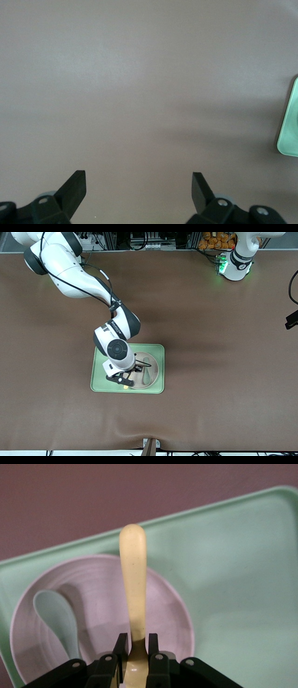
[request] Range to the point at (x=100, y=170), in cm?
[reply] Depth: 61.4cm.
[request] For this image, determine the depth of the point at (x=62, y=54). Use cm.
[reply] The point at (x=62, y=54) sits about 55.8cm away.
[request] Straight-line distance, the green tray at (x=290, y=126) to the point at (x=62, y=54), in cm?
[reply] It's about 75.8cm.
